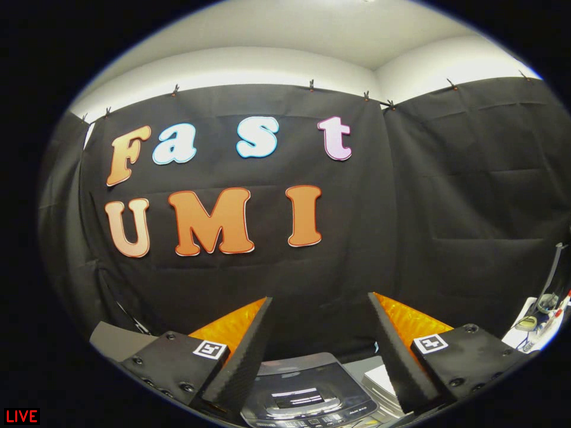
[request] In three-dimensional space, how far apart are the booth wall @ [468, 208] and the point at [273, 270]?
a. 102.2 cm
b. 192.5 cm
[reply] a
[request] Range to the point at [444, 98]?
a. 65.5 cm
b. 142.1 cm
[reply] a
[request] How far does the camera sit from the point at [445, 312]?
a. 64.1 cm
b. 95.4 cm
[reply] a
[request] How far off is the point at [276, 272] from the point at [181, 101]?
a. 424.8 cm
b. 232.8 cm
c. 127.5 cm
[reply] c
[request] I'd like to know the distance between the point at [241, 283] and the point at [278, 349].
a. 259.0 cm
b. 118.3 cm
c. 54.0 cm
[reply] c
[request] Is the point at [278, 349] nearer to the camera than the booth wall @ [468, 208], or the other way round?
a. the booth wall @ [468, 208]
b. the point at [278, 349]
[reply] a
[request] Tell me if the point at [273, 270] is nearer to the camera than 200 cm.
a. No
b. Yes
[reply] b
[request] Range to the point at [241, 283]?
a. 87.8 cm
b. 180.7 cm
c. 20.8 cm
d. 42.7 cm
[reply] a
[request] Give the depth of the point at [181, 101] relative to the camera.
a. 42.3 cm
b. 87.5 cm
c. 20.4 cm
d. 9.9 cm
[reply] b
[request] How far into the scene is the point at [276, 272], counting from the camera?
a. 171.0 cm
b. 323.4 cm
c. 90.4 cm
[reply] c
